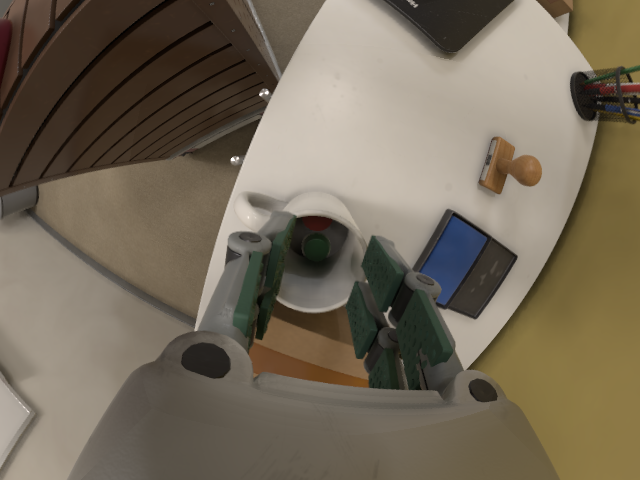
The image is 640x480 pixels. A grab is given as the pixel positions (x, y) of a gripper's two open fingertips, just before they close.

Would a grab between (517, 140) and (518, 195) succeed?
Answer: Yes

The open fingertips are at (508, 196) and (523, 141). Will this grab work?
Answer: Yes

